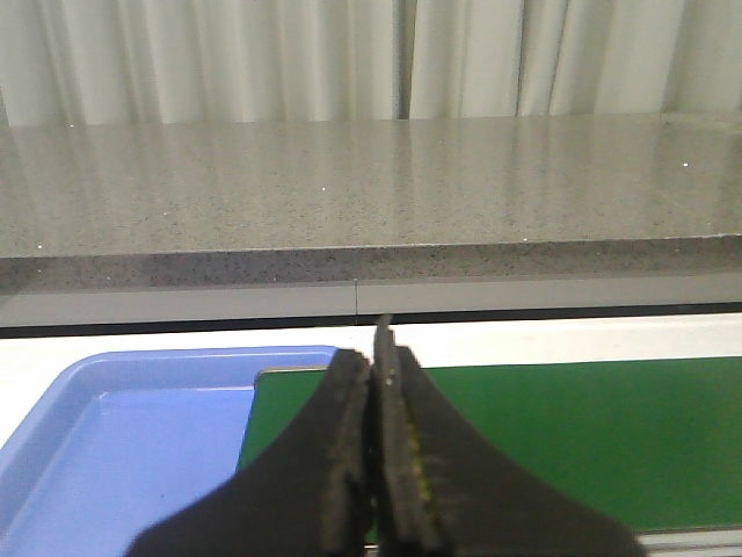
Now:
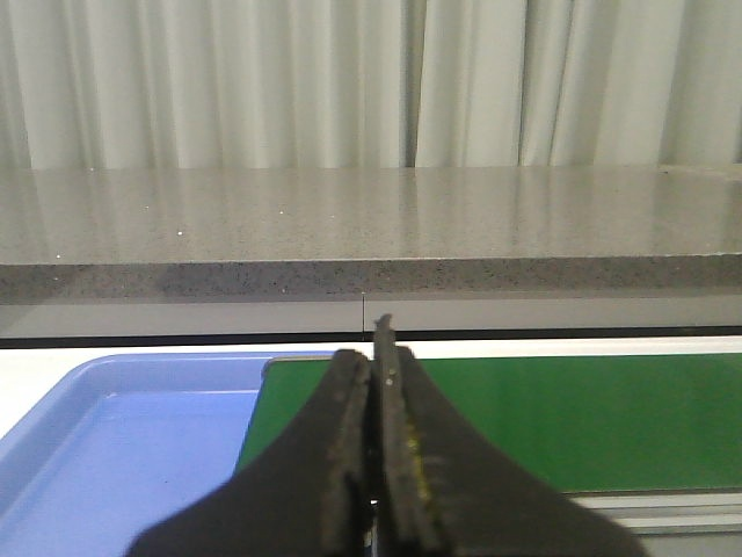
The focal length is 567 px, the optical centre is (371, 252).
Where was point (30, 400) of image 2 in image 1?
[23, 402]
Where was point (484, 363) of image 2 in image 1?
[478, 371]
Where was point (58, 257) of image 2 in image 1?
[40, 247]
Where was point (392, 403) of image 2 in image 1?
on the gripper
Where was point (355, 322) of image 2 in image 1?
[348, 305]
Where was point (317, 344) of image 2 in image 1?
[311, 329]
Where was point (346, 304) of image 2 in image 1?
[338, 290]
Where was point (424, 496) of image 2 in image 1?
on the gripper
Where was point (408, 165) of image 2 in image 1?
[402, 116]
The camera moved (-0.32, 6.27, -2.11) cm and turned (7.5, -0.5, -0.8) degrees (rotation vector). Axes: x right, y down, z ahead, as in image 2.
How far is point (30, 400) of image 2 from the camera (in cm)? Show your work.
Match in image 1: (23, 402)
Lens distortion: small
Without the rotation = (23, 402) rotated by (-7.5, 0.5, 0.8) degrees = (12, 479)
Shift in y = 479 - 400 = 79 px
Pixels from centre = 479 - 252 = 227 px
Depth = (focal length * move down - pixels from centre * move ahead) / shift = (567 * 6.27 - 227 * (-2.11)) / 79 = (3555.09 - (-478.97)) / 79 = 4034.06 / 79 = 51.1 cm
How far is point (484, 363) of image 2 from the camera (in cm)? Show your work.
Match in image 1: (478, 371)
Lens distortion: small
Without the rotation = (478, 371) rotated by (-7.5, 0.5, 0.8) degrees = (485, 453)
Shift in y = 453 - 363 = 90 px
Pixels from centre = 453 - 252 = 201 px
Depth = (focal length * move down - pixels from centre * move ahead) / shift = (567 * 6.27 - 201 * (-2.11)) / 90 = (3555.09 - (-424.11)) / 90 = 3979.2 / 90 = 44.2 cm
